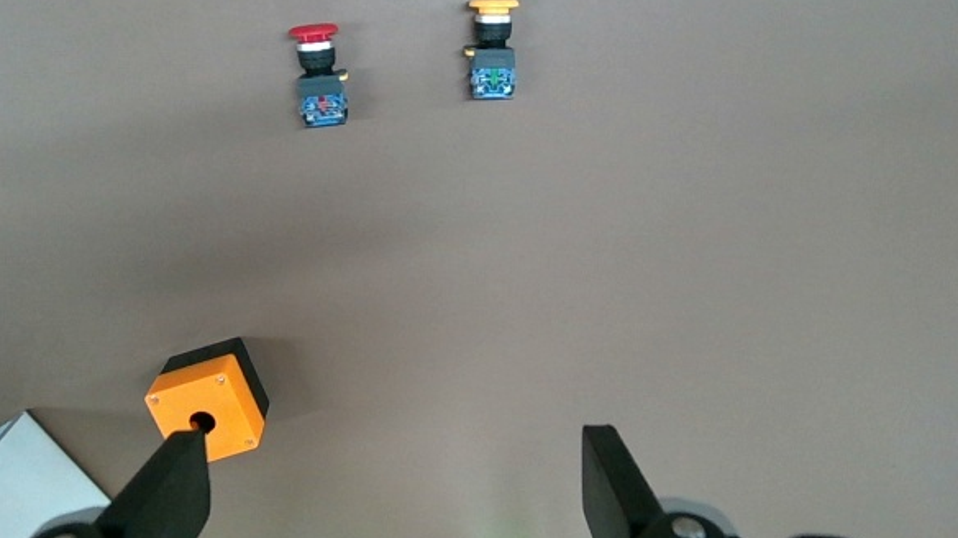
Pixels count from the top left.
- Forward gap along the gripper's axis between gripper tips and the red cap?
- Looks like 330 millimetres.
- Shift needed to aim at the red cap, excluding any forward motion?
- 83 millimetres to the left and 153 millimetres up, roughly.
